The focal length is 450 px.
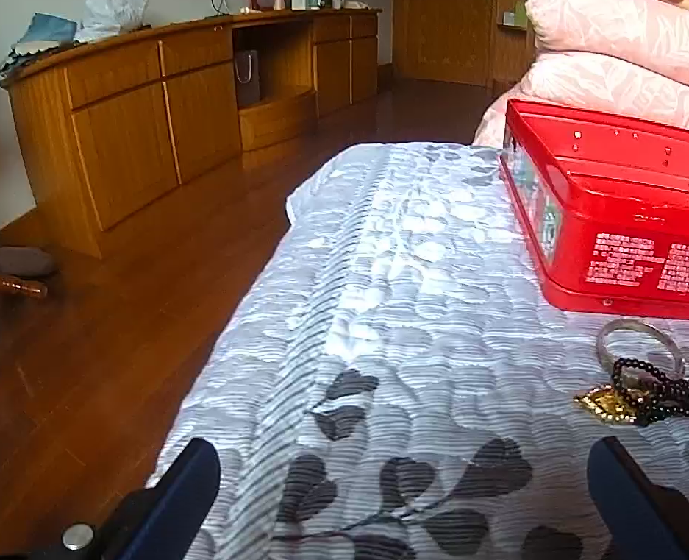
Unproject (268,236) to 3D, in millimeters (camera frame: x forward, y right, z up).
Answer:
(1428, -242, 139)

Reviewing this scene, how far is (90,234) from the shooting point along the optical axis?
1356 millimetres

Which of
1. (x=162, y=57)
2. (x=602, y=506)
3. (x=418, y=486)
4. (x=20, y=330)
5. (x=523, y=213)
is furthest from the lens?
(x=162, y=57)

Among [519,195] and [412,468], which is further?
[519,195]

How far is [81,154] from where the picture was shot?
1209 millimetres

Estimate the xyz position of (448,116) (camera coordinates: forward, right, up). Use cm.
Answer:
(263.0, 61.5, 102.3)

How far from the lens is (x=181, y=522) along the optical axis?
0.267 feet

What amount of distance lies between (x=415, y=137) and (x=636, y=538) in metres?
2.333

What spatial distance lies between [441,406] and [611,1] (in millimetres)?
1031

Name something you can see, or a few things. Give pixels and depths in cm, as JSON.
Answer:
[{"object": "wooden cabinet", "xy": [174, 93], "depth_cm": 146.5}, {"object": "open red tin box", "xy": [681, 220], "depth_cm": 17.7}, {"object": "gold pendant", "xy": [604, 408], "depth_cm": 16.0}, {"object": "wooden floor", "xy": [109, 279], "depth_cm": 127.4}, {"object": "leaf-patterned cloth", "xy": [403, 293], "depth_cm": 23.9}]

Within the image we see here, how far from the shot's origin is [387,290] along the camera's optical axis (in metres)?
0.243

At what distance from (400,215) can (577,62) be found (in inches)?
33.78

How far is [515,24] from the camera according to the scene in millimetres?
3192

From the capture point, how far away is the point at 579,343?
0.199 meters

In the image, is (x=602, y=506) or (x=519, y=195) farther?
(x=519, y=195)

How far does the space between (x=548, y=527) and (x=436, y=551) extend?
0.039 m

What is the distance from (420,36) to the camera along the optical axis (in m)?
3.692

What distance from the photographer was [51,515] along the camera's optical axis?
2.079ft
